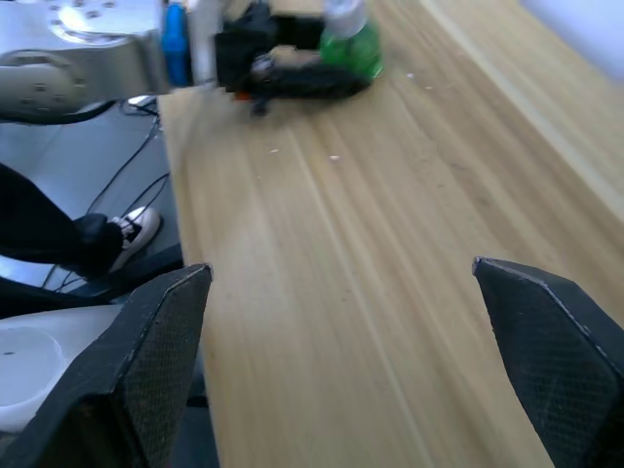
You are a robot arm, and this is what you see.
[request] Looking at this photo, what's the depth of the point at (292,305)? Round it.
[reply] About 0.24 meters.
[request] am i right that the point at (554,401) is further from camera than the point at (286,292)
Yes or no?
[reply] No
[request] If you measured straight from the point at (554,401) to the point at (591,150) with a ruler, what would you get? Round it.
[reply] I get 0.22 meters.
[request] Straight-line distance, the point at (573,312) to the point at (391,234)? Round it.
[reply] roughly 0.18 meters
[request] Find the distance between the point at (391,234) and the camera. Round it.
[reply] It's about 0.24 meters away.
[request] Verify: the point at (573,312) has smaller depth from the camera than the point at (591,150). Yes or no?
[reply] Yes
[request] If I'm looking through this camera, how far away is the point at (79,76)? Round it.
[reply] Roughly 0.25 meters from the viewpoint.
